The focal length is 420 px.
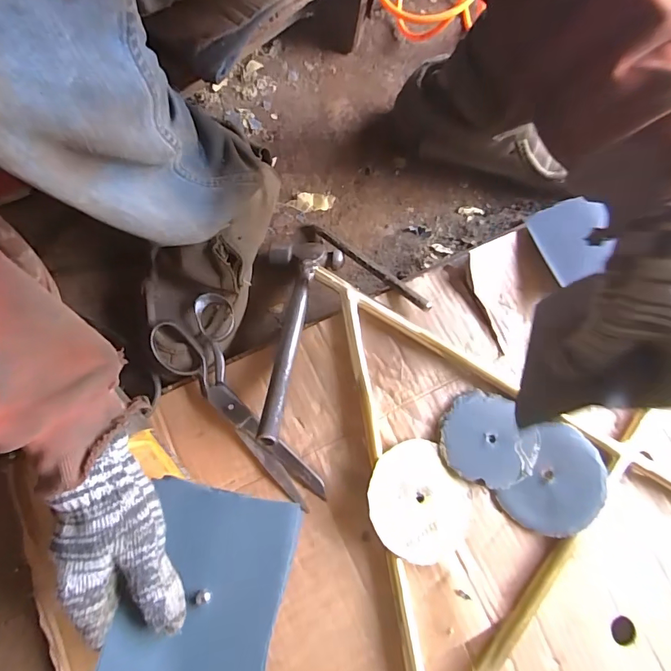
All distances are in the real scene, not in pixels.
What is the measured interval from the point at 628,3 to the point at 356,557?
0.45 meters

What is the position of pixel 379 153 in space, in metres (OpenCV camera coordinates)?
(0.060, -0.248, 0.567)

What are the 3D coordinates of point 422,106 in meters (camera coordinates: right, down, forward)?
(0.101, -0.266, 0.485)

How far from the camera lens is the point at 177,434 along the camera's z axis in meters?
0.42

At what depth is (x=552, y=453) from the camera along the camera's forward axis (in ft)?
1.36

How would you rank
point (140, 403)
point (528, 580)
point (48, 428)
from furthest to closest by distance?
point (528, 580) → point (140, 403) → point (48, 428)

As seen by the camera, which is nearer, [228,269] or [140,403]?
[140,403]

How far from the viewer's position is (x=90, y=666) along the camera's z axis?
0.38m

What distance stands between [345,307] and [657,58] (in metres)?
0.30

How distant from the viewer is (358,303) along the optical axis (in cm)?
44.9

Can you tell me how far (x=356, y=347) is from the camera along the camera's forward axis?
0.44 m

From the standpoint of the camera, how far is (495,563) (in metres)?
0.40

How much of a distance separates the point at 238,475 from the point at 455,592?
0.770 feet

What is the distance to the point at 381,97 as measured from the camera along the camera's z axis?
592 mm

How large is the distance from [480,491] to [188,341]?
33.0cm

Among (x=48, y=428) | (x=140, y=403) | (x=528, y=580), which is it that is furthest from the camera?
(x=528, y=580)

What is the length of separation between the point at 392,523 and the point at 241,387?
0.20 metres

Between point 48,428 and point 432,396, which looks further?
point 432,396

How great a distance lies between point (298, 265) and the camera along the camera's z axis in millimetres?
485

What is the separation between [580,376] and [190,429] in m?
0.35

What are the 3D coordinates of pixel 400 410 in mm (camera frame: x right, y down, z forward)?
(68, 79, 441)

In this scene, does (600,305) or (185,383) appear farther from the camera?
(185,383)

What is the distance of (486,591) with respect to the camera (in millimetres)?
392
